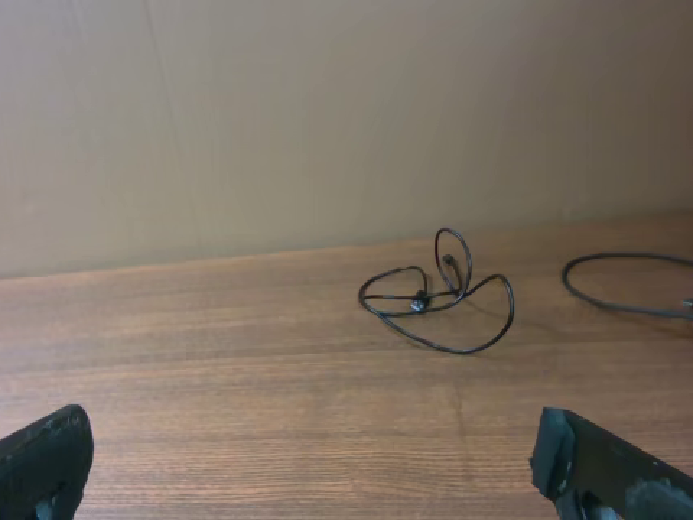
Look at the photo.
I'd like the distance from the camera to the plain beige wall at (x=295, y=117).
~575 mm
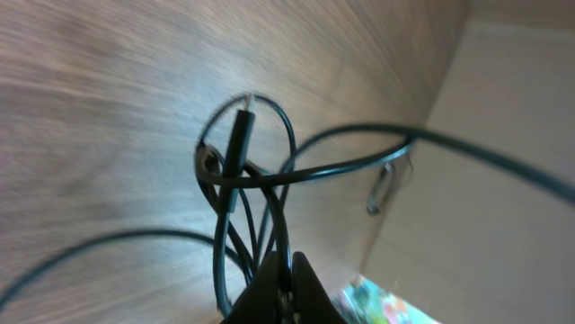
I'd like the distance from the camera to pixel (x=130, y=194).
~199 mm
